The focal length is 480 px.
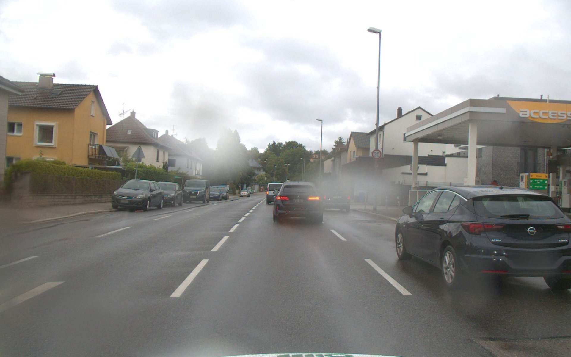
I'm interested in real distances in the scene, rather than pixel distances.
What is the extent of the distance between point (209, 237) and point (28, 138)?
33306mm

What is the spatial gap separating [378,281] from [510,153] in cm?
3440

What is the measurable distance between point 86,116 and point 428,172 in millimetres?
29678

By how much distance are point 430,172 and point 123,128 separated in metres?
41.6

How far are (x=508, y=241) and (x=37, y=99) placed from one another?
42.0 meters

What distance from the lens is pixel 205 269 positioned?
26.3ft

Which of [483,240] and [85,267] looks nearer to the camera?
[483,240]

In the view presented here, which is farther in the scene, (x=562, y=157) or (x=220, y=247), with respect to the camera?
(x=562, y=157)

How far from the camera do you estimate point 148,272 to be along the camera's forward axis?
7.70 meters

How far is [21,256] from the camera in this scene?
30.1ft

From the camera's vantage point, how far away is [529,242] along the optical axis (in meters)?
5.92

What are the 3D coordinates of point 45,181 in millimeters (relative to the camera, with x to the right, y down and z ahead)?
(-11247, 275, 22122)

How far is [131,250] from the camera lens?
1014 cm

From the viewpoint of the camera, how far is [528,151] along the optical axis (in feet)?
125

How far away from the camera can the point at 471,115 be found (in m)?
22.0

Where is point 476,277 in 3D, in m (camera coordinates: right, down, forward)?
(2.36, 1.23, 6.10)

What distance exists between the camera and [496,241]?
19.7 ft

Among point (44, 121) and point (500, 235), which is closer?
point (500, 235)

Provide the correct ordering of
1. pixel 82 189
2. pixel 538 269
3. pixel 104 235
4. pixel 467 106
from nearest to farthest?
pixel 538 269, pixel 104 235, pixel 467 106, pixel 82 189

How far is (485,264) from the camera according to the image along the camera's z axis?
6.03 meters

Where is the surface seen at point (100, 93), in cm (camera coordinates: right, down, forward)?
(-1743, -723, 4418)

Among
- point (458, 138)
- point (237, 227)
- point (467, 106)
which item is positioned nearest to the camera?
point (237, 227)

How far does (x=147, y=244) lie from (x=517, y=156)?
112 feet
